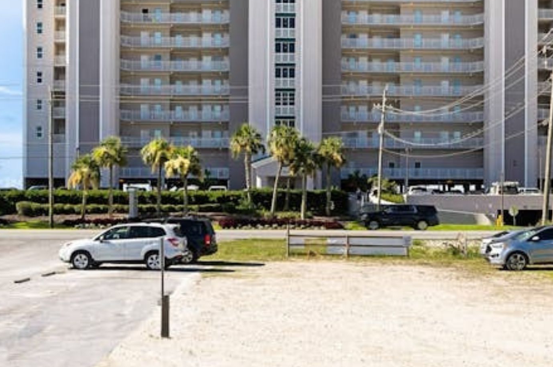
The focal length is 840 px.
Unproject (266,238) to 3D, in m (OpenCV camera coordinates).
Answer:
(-0.51, 2.79, 43.92)

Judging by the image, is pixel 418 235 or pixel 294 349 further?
pixel 418 235

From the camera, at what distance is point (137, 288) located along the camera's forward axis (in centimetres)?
2272

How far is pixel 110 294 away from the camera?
21352 millimetres

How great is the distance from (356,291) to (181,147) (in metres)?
48.6

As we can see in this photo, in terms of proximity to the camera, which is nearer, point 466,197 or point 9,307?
point 9,307

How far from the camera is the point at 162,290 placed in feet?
51.8

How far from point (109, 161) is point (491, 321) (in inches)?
1942

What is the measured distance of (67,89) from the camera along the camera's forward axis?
78.7 meters

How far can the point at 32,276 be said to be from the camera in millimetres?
25911

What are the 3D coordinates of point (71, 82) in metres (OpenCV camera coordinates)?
(-19.11, -9.44, 78.58)

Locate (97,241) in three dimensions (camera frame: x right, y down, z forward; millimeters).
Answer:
(-5882, 1855, 28218)

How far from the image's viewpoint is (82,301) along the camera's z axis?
20.2 meters

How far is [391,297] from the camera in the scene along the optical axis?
2107cm

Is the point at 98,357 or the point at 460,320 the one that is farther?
the point at 460,320

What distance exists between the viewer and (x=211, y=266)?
28.8 m

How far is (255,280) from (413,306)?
252 inches

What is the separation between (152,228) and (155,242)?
456 mm

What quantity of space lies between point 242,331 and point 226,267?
42.1 ft

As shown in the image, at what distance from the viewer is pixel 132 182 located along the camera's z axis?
262 ft

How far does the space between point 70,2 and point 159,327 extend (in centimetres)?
6753

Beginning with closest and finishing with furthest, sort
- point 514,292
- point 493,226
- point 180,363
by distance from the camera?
point 180,363
point 514,292
point 493,226

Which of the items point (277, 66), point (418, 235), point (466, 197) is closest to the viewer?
point (418, 235)
